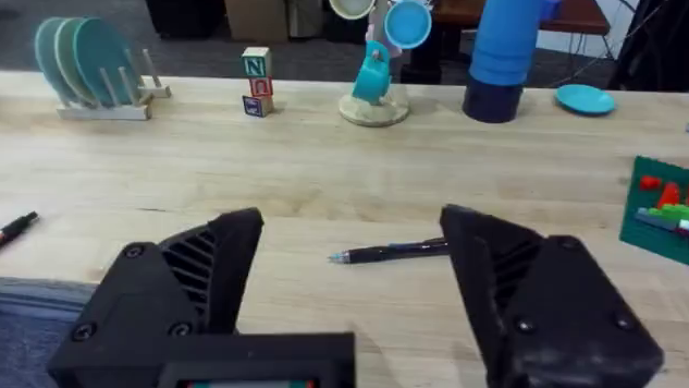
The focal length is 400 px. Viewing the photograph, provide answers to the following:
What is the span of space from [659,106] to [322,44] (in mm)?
2793

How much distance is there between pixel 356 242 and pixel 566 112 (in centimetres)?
38.7

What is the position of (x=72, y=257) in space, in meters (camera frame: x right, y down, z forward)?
(-0.251, 0.059, 0.371)

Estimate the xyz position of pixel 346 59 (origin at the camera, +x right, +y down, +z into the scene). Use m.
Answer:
(0.016, -0.973, 2.860)

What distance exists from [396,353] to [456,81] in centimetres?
224.9

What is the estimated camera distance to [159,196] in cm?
43.3

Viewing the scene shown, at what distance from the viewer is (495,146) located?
0.497m

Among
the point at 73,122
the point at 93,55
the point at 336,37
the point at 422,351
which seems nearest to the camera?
the point at 422,351

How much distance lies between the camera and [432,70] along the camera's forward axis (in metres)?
1.586

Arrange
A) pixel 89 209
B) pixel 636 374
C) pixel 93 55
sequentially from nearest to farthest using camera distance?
pixel 636 374, pixel 89 209, pixel 93 55

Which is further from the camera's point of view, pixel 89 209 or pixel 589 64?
pixel 589 64

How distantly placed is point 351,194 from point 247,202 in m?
0.111

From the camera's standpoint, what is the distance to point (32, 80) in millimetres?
660

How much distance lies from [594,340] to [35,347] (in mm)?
297

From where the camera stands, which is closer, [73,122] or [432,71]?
[73,122]

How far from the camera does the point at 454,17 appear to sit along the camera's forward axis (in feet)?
4.022

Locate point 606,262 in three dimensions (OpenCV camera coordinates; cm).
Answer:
(23.7, 6.2, 35.8)

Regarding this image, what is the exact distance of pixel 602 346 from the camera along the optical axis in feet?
0.328

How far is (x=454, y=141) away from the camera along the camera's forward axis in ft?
1.663

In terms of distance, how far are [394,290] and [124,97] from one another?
1.534ft

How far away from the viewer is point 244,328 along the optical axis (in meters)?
0.316

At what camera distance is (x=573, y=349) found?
0.100 meters
